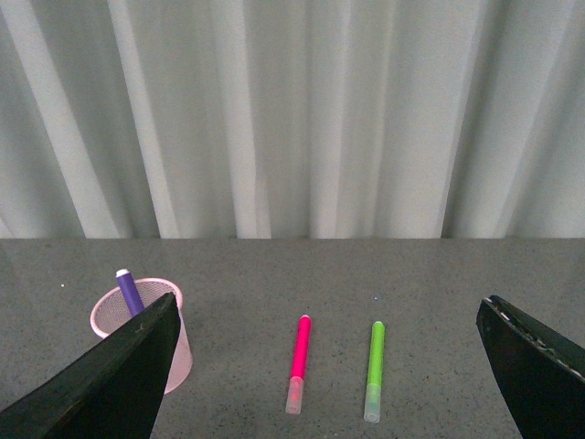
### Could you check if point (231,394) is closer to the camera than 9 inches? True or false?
false

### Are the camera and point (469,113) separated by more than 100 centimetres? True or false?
false

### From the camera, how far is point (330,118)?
I'd say 56.8 centimetres.

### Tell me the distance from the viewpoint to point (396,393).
About 39.0 centimetres.

